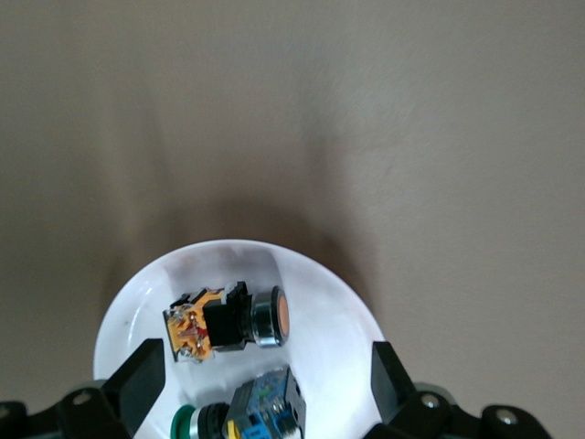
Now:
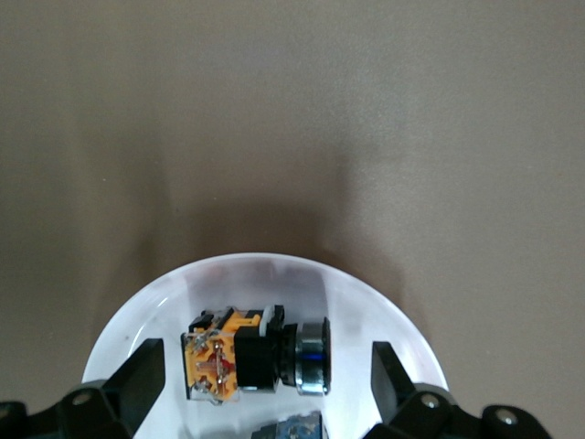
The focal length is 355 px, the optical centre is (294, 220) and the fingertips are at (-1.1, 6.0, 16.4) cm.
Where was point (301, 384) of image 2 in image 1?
[258, 339]
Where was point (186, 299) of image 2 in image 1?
[168, 285]
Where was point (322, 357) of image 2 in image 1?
[271, 315]
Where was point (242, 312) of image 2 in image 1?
[213, 290]
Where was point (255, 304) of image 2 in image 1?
[223, 282]
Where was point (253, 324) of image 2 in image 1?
[219, 297]
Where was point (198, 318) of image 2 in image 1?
[178, 299]
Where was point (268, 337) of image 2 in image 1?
[228, 304]
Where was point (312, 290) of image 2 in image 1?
[268, 267]
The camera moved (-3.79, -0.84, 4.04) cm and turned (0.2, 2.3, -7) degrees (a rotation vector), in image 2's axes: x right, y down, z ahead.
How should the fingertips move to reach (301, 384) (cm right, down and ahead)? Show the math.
In image 1: (258, 339)
Lens distortion: small
With the camera's turn undone = (258, 339) rotated by (-0.2, -2.3, 7) degrees = (229, 335)
Parallax in x = 229 - 301 = -72 px
Pixels from centre = 229 - 294 = -65 px
Depth = (focal length * move right - pixels from centre * move ahead) / parallax = (355 * (-3.79) - (-65) * 4.04) / (-72) = (-1345.45 - (-262.6)) / (-72) = -1082.85 / (-72) = 15.0 cm
Right of the camera = (x - centre x) * depth / focal length = (301 - 294) * 15.0 / 355 = 0.3 cm
Down from the camera = (y - centre y) * depth / focal length = (384 - 220) * 15.0 / 355 = 6.9 cm
From the fingertips = (right, down, depth) - fingertips = (0.3, 6.9, 15.0) - (-1.1, 6.0, 16.4) = (1.4, 0.9, -1.4) cm
Between the fingers? yes
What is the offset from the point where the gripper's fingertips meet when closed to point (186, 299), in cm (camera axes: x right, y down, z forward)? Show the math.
In image 1: (168, 285)
Lens distortion: small
With the camera's turn undone = (168, 285) rotated by (-0.2, -2.3, 7) degrees = (144, 270)
Parallax in x = 144 - 186 = -42 px
Pixels from centre = 144 - 294 = -150 px
Depth = (focal length * move right - pixels from centre * move ahead) / parallax = (355 * (-3.79) - (-150) * 4.04) / (-42) = (-1345.45 - (-606)) / (-42) = -739.45 / (-42) = 17.6 cm
Right of the camera = (x - centre x) * depth / focal length = (186 - 294) * 17.6 / 355 = -5.4 cm
Down from the camera = (y - centre y) * depth / focal length = (299 - 220) * 17.6 / 355 = 3.9 cm
From the fingertips = (right, down, depth) - fingertips = (-5.4, 3.9, 17.6) - (-1.1, 6.0, 16.4) = (-4.3, -2.1, 1.2) cm
Between the fingers? no
